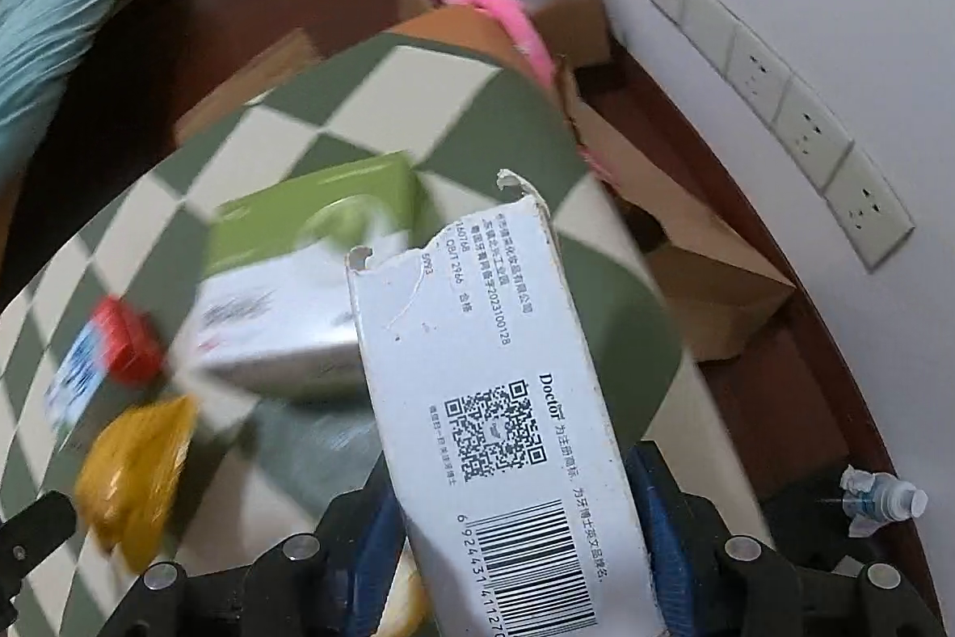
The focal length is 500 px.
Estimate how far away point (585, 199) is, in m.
0.252
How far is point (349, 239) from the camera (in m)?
0.189
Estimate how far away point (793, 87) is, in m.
0.359
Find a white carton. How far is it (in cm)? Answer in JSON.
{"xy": [499, 444], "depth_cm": 9.4}
